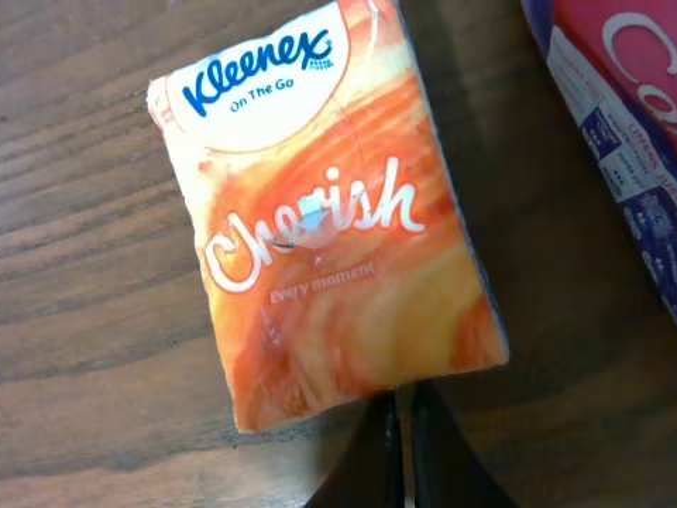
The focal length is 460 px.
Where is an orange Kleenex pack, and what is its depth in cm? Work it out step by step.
Location: (354, 315)
Edges: (273, 34), (373, 391)
Apparent size = sqrt((373 - 273)^2 + (391 - 34)^2) = 371 px
Physical size ≈ 6.7 cm
Depth = focal length * physical size / apparent size = 460 * 6.7 / 371 = 8.3 cm
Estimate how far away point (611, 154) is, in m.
0.088
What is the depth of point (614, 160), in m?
0.088
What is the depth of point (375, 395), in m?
0.086
